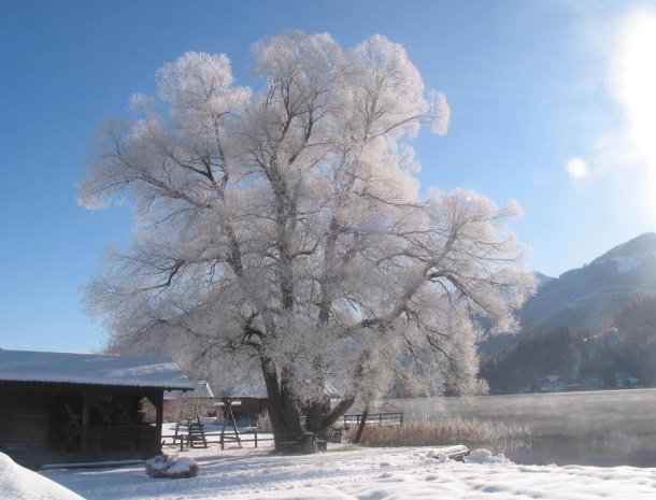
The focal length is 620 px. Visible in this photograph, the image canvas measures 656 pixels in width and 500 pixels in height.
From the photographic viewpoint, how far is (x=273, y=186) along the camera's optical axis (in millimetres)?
22484

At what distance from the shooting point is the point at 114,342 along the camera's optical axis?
902 inches

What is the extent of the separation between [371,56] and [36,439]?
59.1 feet

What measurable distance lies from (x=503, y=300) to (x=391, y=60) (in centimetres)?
1044

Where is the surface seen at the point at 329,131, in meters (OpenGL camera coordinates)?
(0.06, 4.62, -24.33)

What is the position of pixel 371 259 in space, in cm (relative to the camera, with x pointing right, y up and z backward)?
(158, -35, -2267)

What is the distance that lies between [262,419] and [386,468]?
23.3m

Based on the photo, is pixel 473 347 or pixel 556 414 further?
pixel 556 414

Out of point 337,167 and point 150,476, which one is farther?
point 337,167

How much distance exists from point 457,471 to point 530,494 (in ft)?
16.8

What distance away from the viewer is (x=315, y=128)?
80.8 ft

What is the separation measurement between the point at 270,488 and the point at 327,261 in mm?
9896

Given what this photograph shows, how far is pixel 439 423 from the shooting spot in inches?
1261

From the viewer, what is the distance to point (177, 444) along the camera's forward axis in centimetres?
2809

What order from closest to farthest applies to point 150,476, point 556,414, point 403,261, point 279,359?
point 150,476 < point 279,359 < point 403,261 < point 556,414

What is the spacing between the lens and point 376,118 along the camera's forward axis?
81.8 ft

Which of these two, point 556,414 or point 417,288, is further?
point 556,414

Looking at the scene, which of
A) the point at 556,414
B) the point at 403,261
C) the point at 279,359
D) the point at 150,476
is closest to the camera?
the point at 150,476

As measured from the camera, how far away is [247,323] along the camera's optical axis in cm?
2200

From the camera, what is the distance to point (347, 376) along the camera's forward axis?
838 inches

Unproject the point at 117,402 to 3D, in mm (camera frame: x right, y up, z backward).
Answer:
(-6777, -4922, -20094)

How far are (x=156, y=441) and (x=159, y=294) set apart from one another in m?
5.49

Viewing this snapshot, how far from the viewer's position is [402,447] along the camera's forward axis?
25031 millimetres
